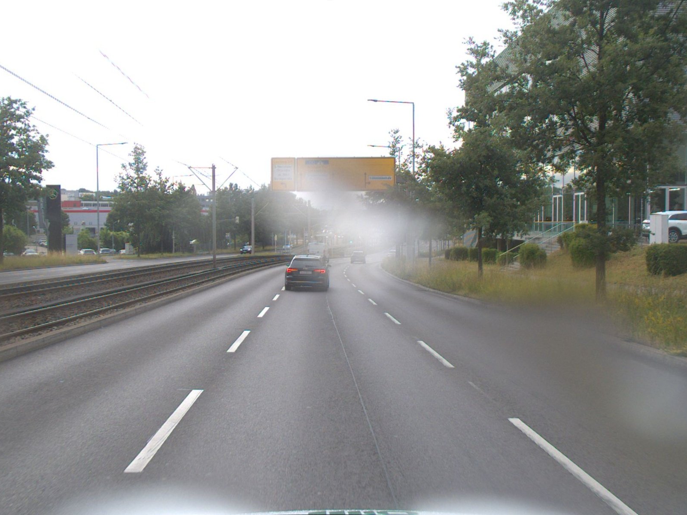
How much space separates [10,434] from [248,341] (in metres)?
6.45

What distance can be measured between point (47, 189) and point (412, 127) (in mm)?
25969

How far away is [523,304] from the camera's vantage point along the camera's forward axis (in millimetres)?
18929

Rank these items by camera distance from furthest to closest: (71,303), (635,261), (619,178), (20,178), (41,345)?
(20,178) → (635,261) → (71,303) → (619,178) → (41,345)

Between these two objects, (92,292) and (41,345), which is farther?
(92,292)

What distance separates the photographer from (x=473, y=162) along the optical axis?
88.5 feet

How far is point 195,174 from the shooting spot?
2087 inches

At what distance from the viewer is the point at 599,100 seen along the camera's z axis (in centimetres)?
1503

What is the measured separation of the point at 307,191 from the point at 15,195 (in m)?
21.6

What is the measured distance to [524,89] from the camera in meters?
16.3

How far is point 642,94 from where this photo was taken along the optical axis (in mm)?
14661

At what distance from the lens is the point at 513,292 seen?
2160cm

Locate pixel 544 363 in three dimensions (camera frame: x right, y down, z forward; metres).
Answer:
(2.91, 1.46, 10.14)

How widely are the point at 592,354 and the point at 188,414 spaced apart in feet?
23.0

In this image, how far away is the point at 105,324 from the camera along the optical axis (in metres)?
14.0

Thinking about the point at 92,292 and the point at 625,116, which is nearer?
the point at 625,116

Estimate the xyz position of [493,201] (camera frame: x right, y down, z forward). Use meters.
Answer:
(5.73, -2.05, 26.63)

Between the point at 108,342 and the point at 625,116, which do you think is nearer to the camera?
the point at 108,342

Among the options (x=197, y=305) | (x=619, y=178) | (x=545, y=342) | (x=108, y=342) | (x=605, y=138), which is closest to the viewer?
(x=108, y=342)

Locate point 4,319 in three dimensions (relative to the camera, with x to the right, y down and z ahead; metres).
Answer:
(-8.18, 1.42, 16.59)

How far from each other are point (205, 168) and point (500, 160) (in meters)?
30.2

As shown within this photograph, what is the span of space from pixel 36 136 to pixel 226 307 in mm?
38621

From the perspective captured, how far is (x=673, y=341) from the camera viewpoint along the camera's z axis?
10976mm
